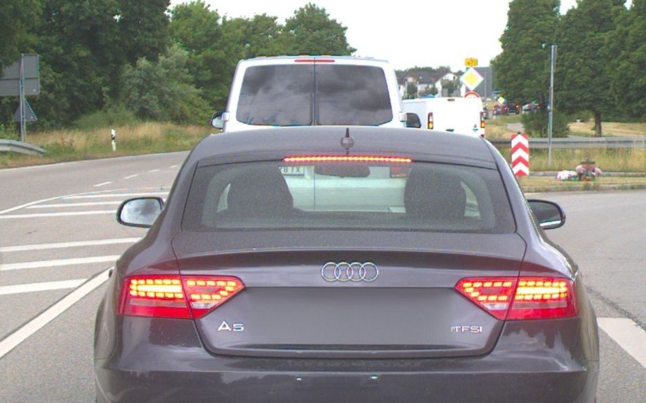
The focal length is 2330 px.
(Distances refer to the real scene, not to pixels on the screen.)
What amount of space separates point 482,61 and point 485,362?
68844 mm

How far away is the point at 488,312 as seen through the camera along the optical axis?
7676mm

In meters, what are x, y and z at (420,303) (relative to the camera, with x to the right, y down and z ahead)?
(0.32, 0.33, 7.65)

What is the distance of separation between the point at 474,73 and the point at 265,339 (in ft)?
226

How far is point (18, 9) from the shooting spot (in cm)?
6954

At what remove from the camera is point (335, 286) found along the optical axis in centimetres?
767

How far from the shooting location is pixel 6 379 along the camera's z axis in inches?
504

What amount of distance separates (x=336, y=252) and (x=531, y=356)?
72cm

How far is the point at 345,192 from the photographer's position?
7.98 meters

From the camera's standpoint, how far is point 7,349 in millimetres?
14195

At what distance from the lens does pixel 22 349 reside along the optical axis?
14.2m

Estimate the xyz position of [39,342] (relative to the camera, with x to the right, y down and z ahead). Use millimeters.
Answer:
(-1764, 873, 14668)

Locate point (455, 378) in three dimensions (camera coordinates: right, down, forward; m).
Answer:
(0.44, 0.58, 7.70)

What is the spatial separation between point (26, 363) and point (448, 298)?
6305 millimetres

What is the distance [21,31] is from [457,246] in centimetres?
6388

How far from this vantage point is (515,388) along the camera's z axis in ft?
25.0

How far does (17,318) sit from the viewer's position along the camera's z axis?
16221mm

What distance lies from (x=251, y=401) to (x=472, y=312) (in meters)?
0.79
